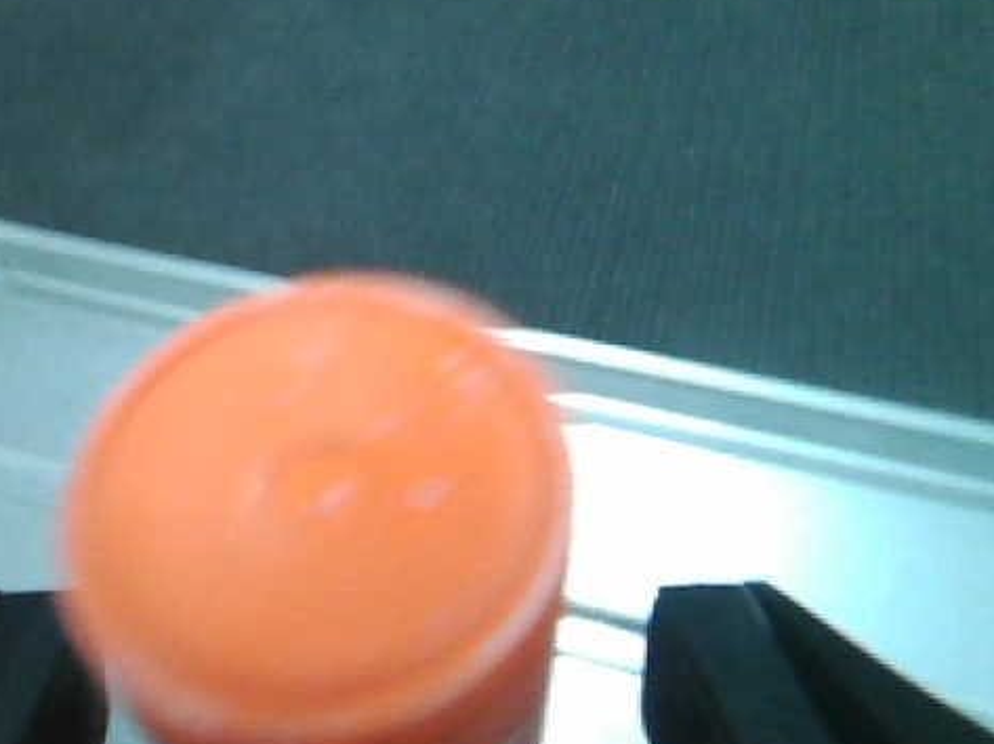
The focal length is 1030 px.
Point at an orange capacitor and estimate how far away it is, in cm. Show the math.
Pixel: (318, 511)
Edge pixels: (72, 592), (560, 592)
Size in the image = 560 − 72 = 488 px
Actual size ≈ 4.0 cm
Distance from the camera = focal length × actual size / size in the image = 1030 × 4.0 / 488 = 8.4 cm
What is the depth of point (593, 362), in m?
0.190
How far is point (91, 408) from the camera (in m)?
0.194
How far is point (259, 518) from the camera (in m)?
0.089
